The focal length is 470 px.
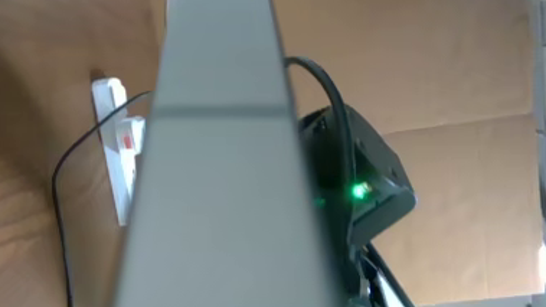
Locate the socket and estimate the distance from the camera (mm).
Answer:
[113,150], 631 mm

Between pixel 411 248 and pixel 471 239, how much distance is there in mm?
134

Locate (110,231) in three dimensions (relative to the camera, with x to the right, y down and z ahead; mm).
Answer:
(-221, 105, 619)

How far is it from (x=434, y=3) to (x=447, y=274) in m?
0.604

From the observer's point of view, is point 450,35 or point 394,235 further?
point 394,235

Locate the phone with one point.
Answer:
(215, 172)

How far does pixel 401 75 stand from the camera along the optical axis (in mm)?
1028

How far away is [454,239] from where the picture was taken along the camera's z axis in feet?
3.599

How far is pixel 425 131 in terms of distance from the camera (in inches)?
41.35

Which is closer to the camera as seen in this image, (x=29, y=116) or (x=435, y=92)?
(x=29, y=116)

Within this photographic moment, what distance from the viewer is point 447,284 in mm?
1117

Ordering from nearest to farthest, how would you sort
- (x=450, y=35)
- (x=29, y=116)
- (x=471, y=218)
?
(x=29, y=116) → (x=450, y=35) → (x=471, y=218)

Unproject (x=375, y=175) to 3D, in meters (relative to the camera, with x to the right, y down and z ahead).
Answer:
(0.050, 0.010, 0.236)

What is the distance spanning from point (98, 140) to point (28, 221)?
0.693 ft

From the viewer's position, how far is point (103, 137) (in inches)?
24.64

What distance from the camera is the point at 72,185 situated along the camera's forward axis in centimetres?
52.6

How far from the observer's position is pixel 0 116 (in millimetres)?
396

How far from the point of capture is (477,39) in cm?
100.7

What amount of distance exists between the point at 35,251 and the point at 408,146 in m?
0.824
